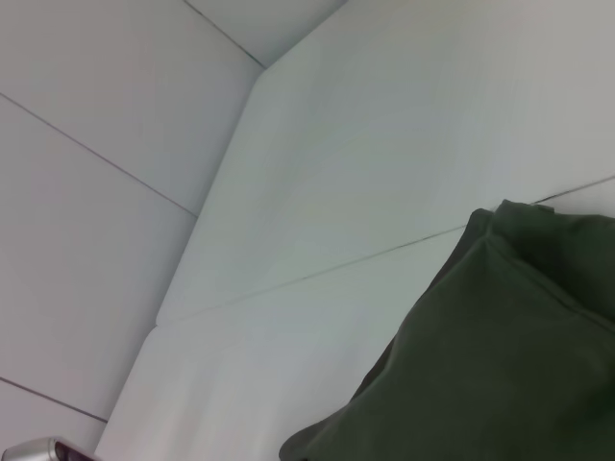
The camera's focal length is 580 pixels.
Where along the depth axis is the shirt at pixel (480, 376), counting from the camera in inches? Answer: 15 inches.
Judging by depth only, is the surface at (86, 23) nearer to the viewer than the surface at (227, 346)? Answer: No.
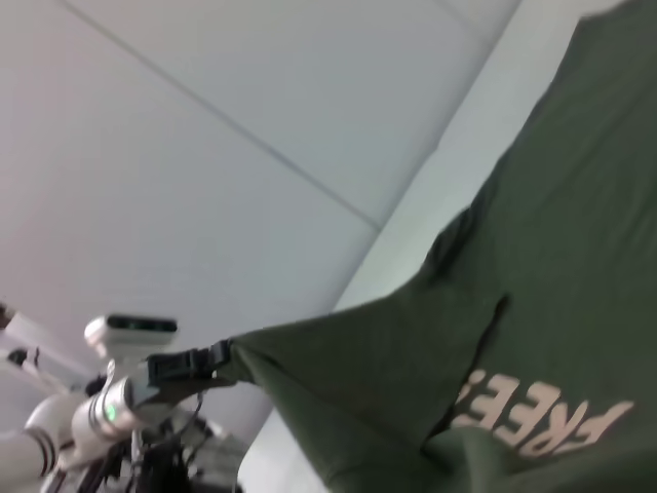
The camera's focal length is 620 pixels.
Where along the depth axis is the surface at (184, 270), counting from the camera in inches? Answer: 36 inches.
Judging by depth only, is the surface at (425, 131) nearer to the viewer than the surface at (77, 27)? Answer: No.
